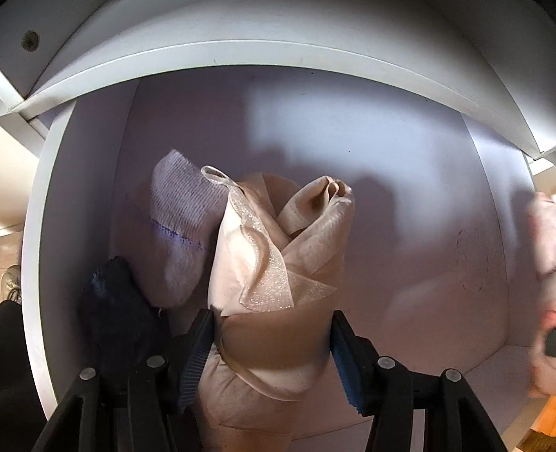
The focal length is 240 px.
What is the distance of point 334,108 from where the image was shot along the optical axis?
0.187 metres

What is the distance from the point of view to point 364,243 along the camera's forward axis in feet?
0.550

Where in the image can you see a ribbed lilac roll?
(182, 229)

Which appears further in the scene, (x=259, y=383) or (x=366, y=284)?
(x=366, y=284)

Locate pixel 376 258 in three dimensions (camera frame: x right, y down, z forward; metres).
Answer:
(0.073, 0.023, 0.167)

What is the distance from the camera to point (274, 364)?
0.296ft

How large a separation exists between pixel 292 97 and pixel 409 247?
6.13 inches

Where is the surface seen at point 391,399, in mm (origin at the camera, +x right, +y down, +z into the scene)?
(35, 50, 51)

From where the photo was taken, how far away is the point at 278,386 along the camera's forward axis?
9.0cm

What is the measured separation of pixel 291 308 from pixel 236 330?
0.025 meters

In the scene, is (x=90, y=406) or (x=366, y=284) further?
(x=366, y=284)

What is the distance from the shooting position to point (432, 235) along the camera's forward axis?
0.182 m

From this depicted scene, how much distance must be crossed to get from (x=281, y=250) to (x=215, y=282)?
1.31 inches

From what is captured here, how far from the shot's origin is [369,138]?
187mm

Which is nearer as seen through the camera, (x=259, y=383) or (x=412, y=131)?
(x=259, y=383)

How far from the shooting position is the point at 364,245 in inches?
6.58

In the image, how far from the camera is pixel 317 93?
0.187m

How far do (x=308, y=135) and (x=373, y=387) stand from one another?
16.7 cm
